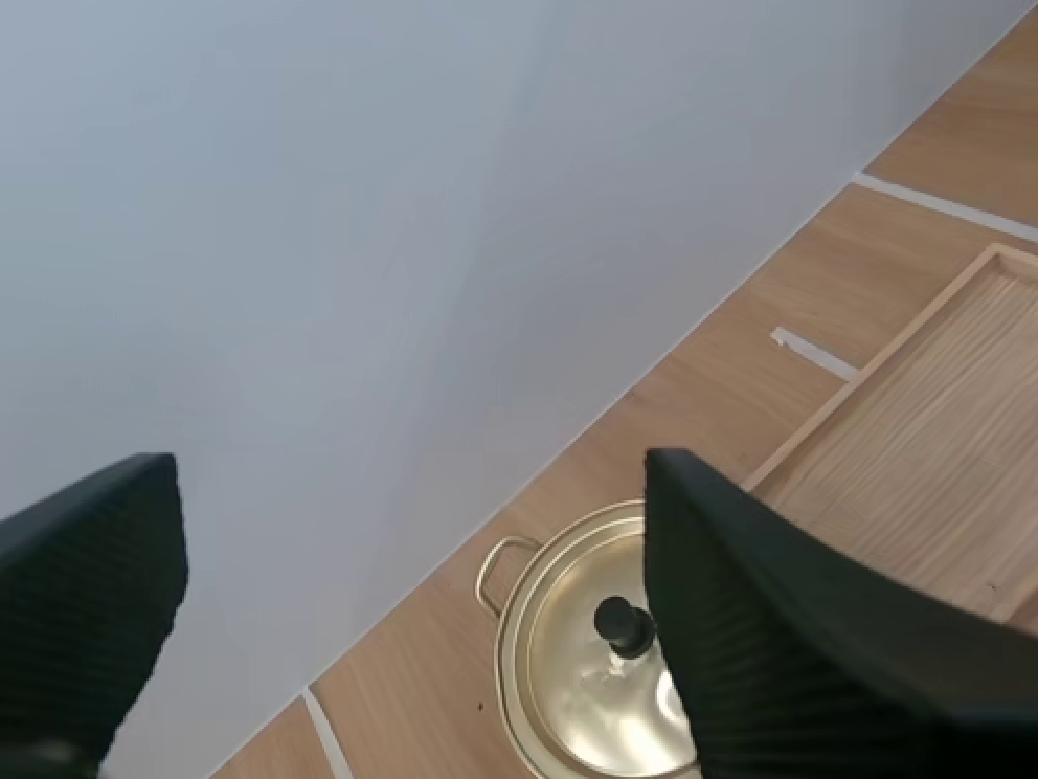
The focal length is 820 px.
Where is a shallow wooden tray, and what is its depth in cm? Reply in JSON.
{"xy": [982, 457], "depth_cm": 48.1}
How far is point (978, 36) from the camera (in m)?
0.710
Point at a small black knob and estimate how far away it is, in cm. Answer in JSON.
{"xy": [624, 625], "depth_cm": 42.2}
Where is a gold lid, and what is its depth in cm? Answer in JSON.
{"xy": [593, 715], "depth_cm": 42.8}
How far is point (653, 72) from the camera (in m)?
0.553
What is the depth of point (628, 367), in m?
0.654
